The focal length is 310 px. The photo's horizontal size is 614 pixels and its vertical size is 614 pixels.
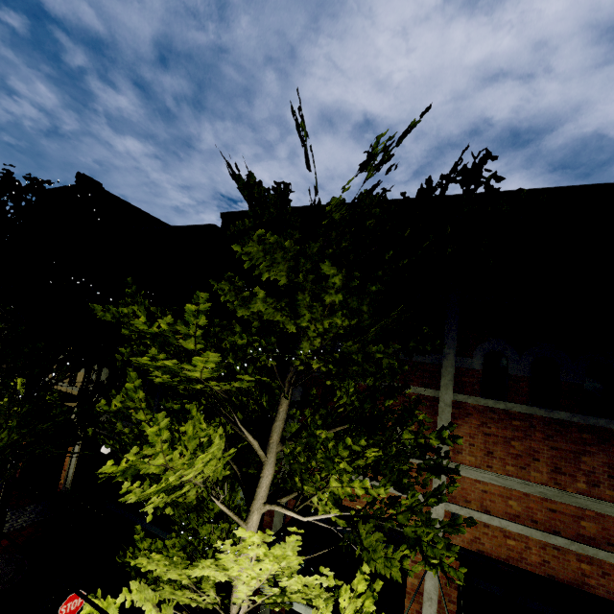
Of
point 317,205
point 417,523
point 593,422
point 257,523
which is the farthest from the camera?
point 593,422

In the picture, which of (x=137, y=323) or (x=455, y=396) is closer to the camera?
(x=137, y=323)

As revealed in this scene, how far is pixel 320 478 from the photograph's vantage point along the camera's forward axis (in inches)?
184

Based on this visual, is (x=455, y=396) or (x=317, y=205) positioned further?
(x=455, y=396)

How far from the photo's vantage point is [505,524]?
6684 millimetres

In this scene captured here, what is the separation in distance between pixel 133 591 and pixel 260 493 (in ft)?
6.33

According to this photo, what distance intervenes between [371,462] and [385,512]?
0.73m

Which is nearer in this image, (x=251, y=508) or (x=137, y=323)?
(x=137, y=323)

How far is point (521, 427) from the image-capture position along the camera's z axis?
22.9ft

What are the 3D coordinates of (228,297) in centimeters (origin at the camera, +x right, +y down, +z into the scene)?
(-110, -13, 431)

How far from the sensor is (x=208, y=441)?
12.4 feet

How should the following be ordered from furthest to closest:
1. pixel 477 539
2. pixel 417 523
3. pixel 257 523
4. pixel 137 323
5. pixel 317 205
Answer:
1. pixel 477 539
2. pixel 257 523
3. pixel 417 523
4. pixel 317 205
5. pixel 137 323

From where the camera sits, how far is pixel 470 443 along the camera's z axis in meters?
7.29

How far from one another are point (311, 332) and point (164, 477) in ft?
8.63

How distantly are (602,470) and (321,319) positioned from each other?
698 centimetres

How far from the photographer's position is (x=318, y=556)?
27.1 feet

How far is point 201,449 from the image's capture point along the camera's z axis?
3.76 metres

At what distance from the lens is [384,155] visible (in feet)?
9.07

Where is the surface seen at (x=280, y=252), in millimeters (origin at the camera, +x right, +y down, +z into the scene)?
(-310, -636, 3604)

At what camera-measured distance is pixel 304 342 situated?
445 centimetres

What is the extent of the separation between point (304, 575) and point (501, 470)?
19.6 feet

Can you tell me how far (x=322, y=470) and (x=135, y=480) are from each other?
993 centimetres

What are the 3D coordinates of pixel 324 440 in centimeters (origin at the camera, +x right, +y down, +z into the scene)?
(24, 184, 422)
